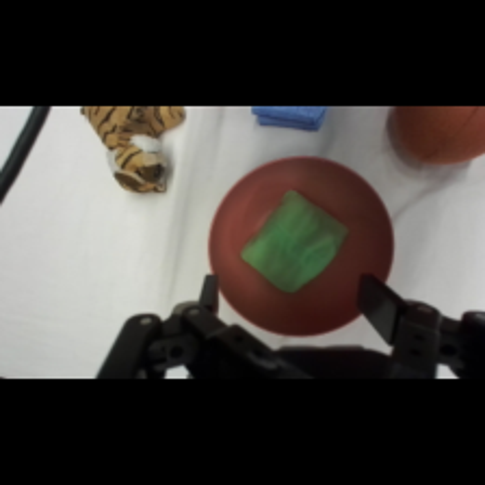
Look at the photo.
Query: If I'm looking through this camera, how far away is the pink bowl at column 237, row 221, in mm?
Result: 291
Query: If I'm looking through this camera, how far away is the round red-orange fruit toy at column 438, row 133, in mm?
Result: 230
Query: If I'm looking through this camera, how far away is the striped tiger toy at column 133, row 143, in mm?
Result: 271
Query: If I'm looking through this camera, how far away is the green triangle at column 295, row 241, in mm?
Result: 294
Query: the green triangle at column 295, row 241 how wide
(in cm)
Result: 8.3
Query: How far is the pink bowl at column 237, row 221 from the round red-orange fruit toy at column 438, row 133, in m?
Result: 0.202
